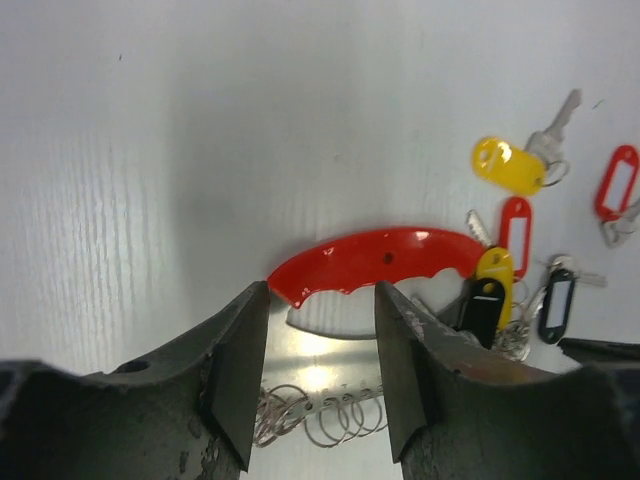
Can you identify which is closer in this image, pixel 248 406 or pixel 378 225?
pixel 248 406

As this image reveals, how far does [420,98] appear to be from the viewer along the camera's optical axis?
0.189 meters

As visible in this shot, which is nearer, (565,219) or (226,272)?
(226,272)

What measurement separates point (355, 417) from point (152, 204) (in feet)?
0.480

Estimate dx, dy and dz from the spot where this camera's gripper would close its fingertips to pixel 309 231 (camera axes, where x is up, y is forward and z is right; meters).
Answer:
(0.023, 0.032, -0.005)

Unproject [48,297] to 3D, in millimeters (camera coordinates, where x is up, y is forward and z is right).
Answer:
(-23, 152, -109)

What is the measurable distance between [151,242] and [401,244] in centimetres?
11.4

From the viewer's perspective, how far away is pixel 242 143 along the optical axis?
0.166 meters

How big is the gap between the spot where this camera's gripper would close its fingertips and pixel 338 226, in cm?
4.5

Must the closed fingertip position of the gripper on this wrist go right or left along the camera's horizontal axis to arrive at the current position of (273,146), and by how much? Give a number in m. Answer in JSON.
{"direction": "left", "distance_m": 0.021}

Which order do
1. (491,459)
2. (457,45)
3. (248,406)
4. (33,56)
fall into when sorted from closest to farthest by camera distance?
(491,459) < (248,406) < (33,56) < (457,45)

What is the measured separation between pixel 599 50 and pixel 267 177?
0.205 meters

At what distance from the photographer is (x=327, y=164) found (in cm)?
18.0

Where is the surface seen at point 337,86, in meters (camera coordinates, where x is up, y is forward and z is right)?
(0.069, 0.175, 0.005)

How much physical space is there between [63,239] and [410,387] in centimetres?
14.0

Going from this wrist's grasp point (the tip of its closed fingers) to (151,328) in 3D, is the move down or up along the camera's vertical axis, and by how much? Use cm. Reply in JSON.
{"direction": "down", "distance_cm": 1.9}

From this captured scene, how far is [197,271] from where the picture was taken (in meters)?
0.168

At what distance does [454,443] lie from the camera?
6.2cm

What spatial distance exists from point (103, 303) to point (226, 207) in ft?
0.208

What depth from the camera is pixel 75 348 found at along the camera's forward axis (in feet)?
0.516

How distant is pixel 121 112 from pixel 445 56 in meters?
0.149

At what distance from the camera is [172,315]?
0.550 ft

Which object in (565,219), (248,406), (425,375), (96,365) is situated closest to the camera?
(425,375)

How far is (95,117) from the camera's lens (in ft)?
0.483

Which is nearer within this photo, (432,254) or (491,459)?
(491,459)

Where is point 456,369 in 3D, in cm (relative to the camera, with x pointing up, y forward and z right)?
(-2.3, 7.0, 2.3)

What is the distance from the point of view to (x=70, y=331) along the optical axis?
6.14 inches
